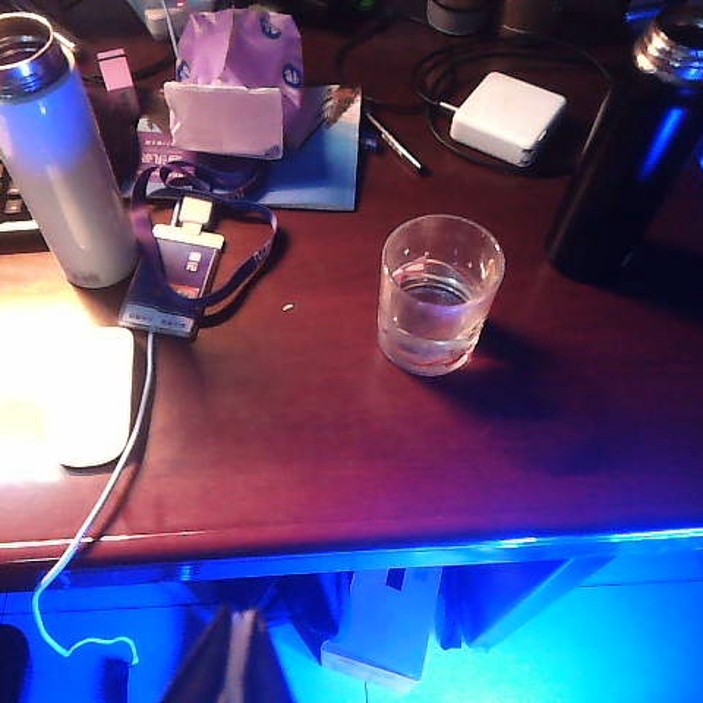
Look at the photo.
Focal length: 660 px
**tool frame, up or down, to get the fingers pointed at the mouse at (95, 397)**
down

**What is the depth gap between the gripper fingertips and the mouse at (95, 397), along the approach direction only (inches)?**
13.4 inches

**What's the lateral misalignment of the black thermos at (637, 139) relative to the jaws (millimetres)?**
right: 215 millimetres

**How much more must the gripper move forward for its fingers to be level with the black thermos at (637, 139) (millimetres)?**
372 millimetres

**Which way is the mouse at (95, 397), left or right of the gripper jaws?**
left

